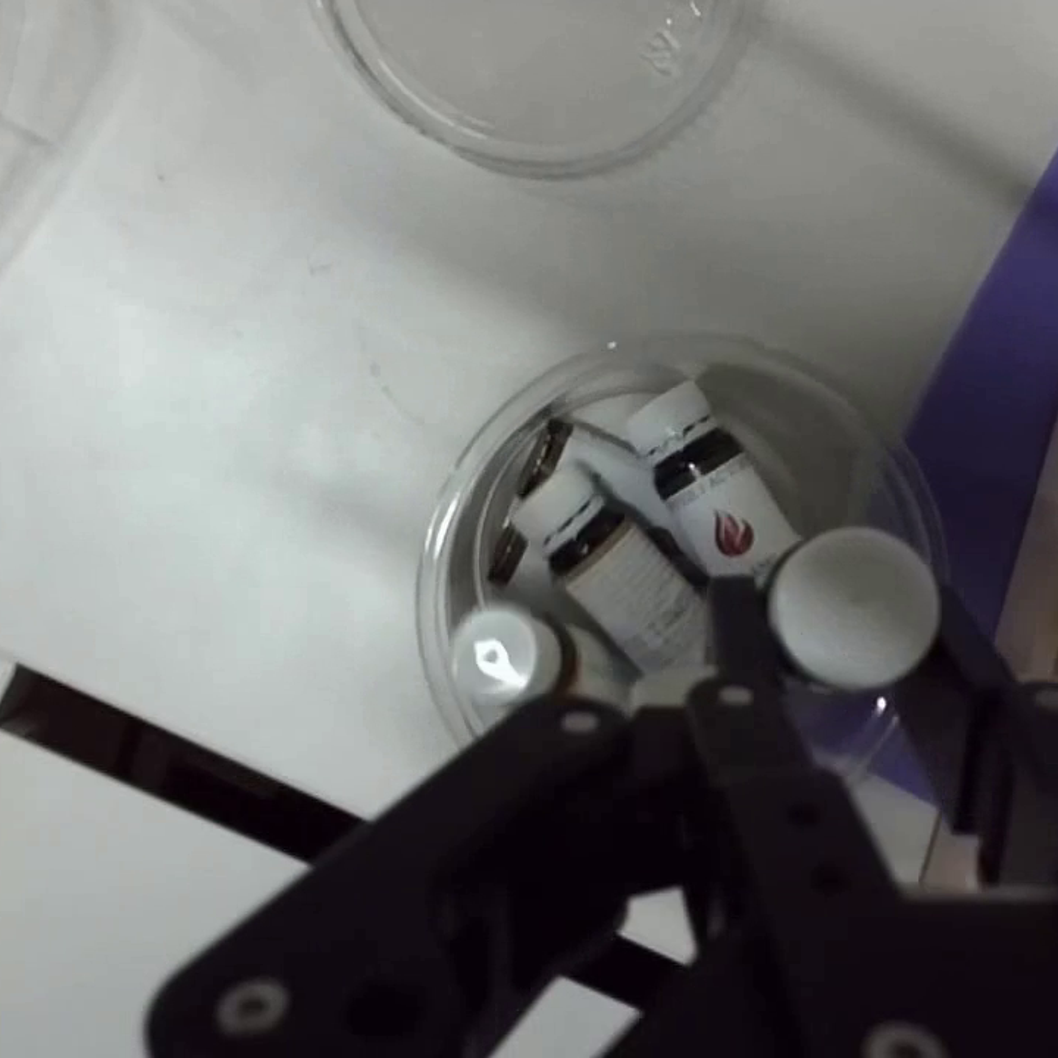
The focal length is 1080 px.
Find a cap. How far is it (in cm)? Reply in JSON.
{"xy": [854, 604], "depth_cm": 15.6}
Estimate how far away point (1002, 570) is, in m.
0.32
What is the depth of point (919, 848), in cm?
33.0
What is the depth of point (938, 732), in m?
0.16
